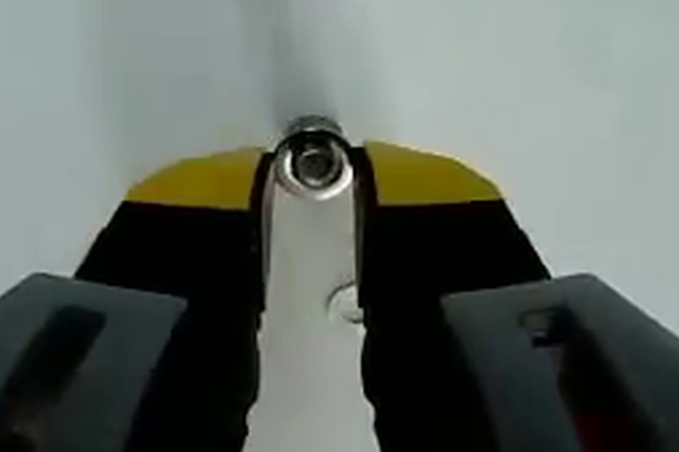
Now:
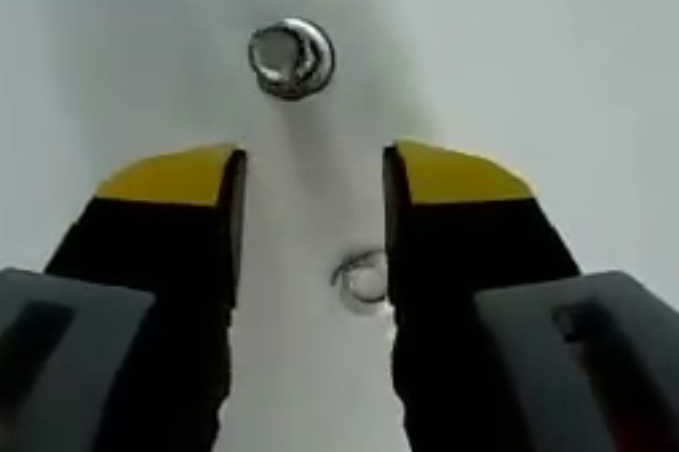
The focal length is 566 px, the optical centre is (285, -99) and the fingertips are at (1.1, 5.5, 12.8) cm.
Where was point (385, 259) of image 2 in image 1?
[357, 268]
